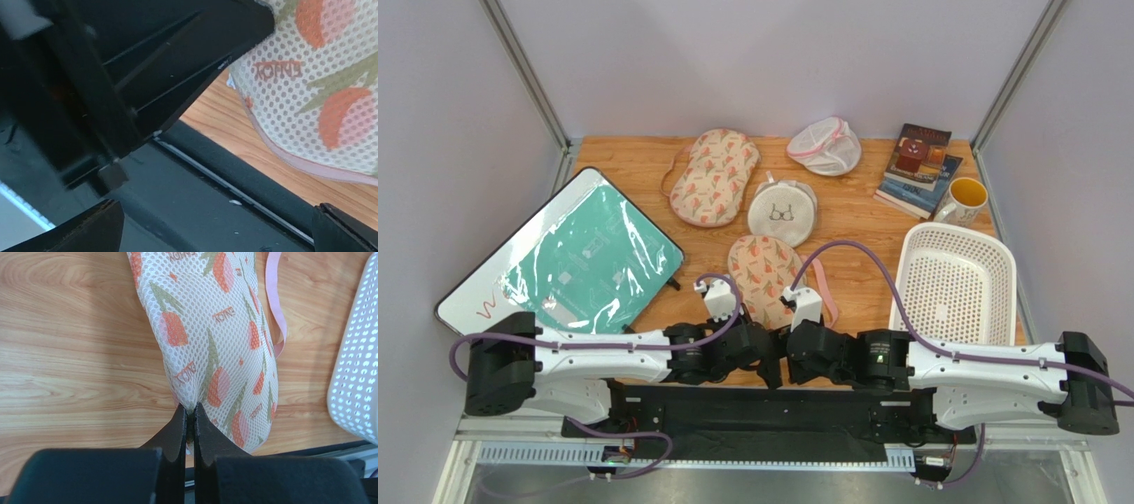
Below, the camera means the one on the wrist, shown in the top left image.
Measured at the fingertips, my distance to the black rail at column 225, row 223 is 12.6cm.
